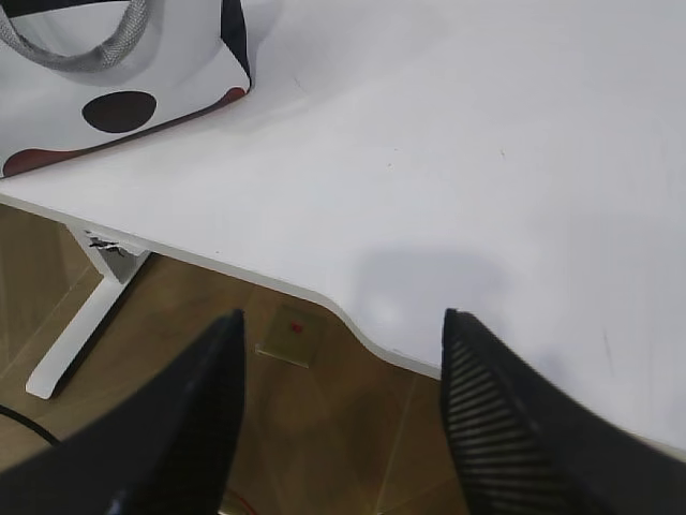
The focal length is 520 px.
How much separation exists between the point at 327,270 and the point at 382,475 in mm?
851

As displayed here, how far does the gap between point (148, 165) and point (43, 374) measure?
994mm

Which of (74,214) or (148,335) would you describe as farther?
(148,335)

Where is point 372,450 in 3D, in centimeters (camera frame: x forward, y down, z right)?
(110.4, 44.3, 5.6)

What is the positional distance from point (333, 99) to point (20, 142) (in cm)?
24.9

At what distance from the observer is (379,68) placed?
48.8 centimetres

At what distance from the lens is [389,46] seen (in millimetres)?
506

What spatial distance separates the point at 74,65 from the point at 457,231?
0.29 meters

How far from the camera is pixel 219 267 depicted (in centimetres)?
37.9

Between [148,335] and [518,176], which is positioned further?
[148,335]

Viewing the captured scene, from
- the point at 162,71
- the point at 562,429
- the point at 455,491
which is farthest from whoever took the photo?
the point at 455,491

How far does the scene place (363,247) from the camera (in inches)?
14.72

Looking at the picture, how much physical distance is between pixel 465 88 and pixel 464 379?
0.41 meters

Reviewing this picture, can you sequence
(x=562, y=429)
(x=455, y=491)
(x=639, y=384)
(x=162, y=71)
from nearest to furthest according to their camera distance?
(x=562, y=429), (x=639, y=384), (x=162, y=71), (x=455, y=491)

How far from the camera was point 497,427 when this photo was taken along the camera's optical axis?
0.09m

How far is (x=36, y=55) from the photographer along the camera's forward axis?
1.144 feet

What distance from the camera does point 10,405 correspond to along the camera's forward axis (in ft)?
3.86

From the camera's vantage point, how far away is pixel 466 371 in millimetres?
100

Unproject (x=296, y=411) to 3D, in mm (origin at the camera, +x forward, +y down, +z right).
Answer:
(1157, 380, -108)

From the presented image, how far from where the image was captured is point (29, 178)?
42.2 cm

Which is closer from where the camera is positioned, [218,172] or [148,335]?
[218,172]

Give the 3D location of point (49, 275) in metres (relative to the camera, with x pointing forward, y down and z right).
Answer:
(1.375, 0.096, -0.766)

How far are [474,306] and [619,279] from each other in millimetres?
100
